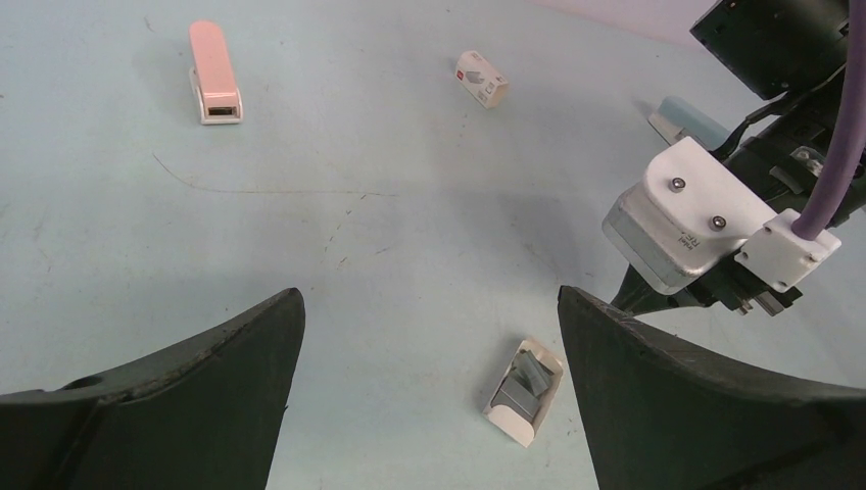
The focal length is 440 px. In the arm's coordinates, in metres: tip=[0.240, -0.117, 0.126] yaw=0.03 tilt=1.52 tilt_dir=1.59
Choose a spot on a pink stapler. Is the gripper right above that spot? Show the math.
Pink stapler: pixel (211, 76)
Where the gripper would land: (358, 403)
Offset right in the image ≈ -0.129 m
Offset up in the image ≈ 0.195 m
Image right, in the arm's axes = (cos(yaw), sin(yaw)) = (cos(0.03), sin(0.03)) = (1.000, 0.030)
Image up, in the arm's axes = (-sin(yaw), cos(yaw)) = (-0.030, 1.000)
Move = offset right * image right + offset up * image up = -0.129 * (1.000, 0.030) + 0.195 * (-0.030, 1.000) = (-0.135, 0.191) m
New position = tip + move = (0.240, -0.117) + (-0.135, 0.191) = (0.105, 0.074) m
Distance to move = sqrt((-0.135)^2 + 0.191^2) = 0.234 m
Lined up (within 0.02 m)? 0.234 >= 0.02, so no
